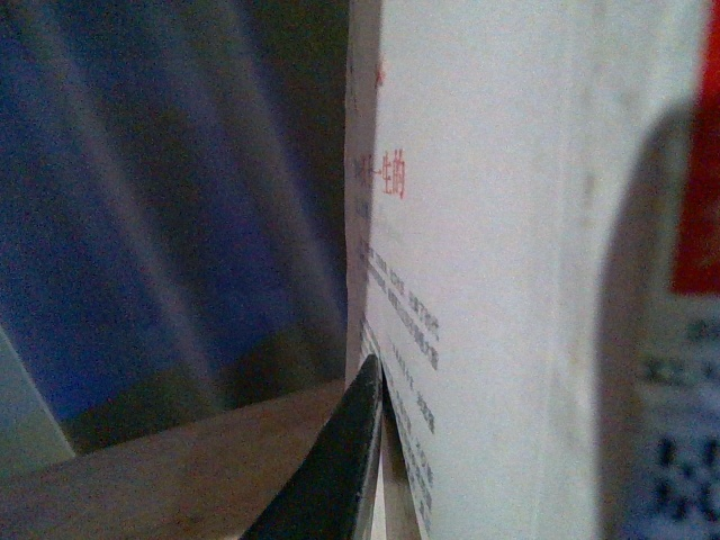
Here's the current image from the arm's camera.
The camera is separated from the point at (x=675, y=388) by 43 mm.
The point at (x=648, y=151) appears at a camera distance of 41 mm.
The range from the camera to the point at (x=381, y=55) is 94 mm.
